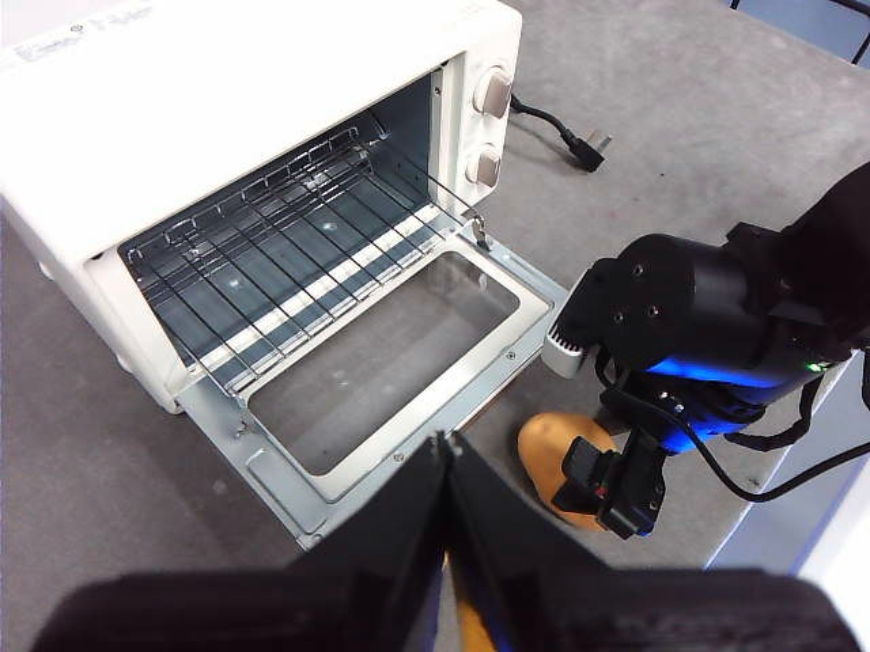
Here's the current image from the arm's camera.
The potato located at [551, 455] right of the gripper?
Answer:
Yep
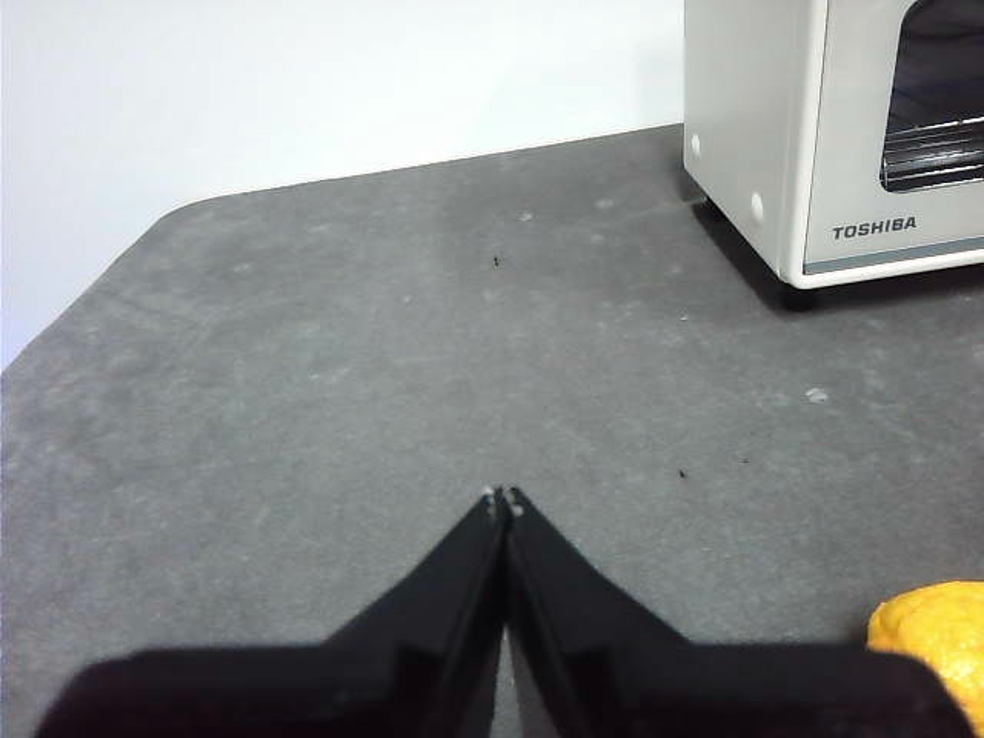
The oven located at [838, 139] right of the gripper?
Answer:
Yep
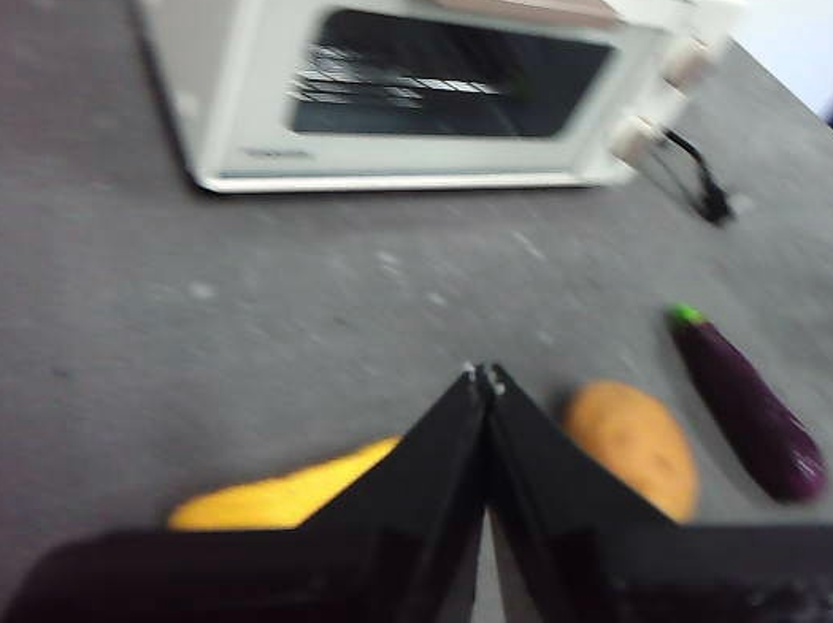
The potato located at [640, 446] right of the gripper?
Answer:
Yep
